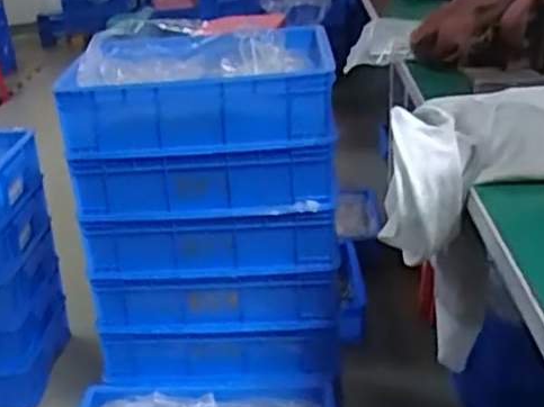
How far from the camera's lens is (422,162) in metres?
0.60

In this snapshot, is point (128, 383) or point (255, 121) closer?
point (255, 121)

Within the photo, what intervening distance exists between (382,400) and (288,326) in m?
0.35

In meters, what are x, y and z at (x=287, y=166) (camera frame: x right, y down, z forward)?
(0.022, -0.053, 1.082)

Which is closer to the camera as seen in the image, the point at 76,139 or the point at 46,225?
the point at 76,139

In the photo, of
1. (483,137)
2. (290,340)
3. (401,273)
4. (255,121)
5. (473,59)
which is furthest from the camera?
(401,273)

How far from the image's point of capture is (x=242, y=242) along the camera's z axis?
44.50 inches

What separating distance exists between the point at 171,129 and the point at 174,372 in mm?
427

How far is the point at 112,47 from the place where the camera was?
1.19 meters

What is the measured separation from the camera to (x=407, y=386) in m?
1.40

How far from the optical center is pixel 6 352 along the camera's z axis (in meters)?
1.37

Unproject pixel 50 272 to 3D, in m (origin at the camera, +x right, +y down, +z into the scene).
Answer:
(-0.488, 0.153, 1.601)

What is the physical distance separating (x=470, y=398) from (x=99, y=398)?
2.000ft

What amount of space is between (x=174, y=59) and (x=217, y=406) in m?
0.57

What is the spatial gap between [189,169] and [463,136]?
0.55m

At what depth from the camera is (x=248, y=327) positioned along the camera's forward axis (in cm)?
119.0

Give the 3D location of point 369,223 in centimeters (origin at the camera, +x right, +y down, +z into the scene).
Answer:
(23.7, 4.8, 186.2)

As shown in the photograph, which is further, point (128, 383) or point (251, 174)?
point (128, 383)

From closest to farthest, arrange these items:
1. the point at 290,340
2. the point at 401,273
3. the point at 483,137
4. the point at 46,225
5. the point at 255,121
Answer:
the point at 483,137, the point at 255,121, the point at 290,340, the point at 46,225, the point at 401,273

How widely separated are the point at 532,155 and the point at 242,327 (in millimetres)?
694

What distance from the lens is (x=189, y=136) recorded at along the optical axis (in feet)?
3.48

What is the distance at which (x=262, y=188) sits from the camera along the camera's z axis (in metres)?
1.09

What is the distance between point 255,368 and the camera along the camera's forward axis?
48.18 inches
